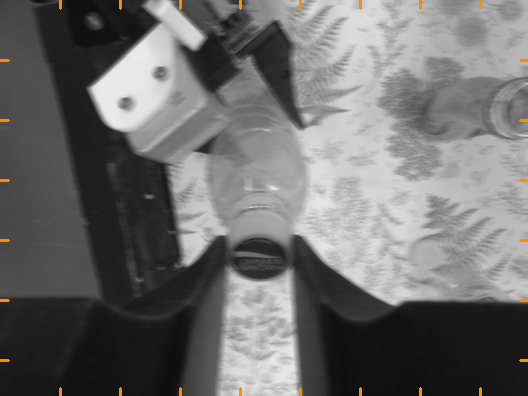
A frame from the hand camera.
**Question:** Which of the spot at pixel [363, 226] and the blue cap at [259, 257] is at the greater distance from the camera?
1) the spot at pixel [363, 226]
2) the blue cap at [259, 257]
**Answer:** 1)

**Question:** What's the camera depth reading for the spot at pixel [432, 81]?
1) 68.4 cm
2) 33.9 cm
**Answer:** 2)

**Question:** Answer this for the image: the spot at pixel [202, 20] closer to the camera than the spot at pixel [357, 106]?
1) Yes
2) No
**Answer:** 1)

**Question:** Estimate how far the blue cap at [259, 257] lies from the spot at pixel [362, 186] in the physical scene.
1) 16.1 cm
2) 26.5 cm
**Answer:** 2)

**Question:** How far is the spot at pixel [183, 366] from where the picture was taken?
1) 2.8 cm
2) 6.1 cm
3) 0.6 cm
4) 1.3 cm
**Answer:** 2)

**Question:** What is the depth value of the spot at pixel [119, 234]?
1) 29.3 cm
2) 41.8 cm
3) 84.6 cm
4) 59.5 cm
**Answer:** 2)

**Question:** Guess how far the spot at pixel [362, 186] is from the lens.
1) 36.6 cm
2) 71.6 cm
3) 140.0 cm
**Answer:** 1)

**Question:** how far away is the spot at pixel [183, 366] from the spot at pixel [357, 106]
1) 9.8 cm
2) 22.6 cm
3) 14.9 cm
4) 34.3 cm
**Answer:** 4)

